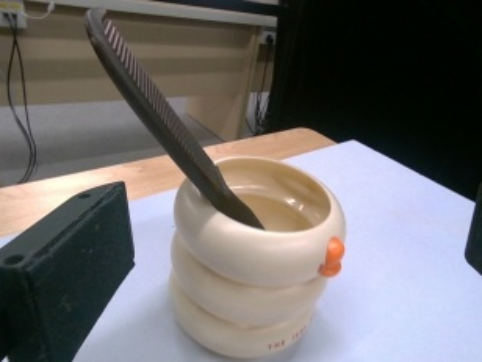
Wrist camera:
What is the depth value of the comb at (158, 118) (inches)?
5.5
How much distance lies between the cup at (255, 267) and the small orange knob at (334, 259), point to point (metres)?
0.042
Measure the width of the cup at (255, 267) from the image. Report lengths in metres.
0.100
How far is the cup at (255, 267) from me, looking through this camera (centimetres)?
17.0
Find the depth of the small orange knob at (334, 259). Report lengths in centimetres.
17.9
